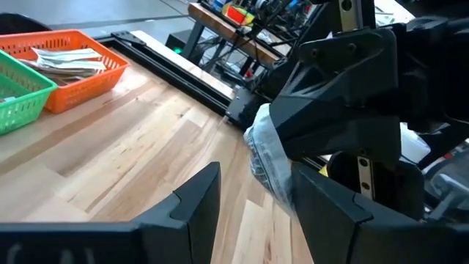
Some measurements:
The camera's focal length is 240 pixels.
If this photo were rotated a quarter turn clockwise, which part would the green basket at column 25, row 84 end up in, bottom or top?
top
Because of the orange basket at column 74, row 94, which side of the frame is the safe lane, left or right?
right
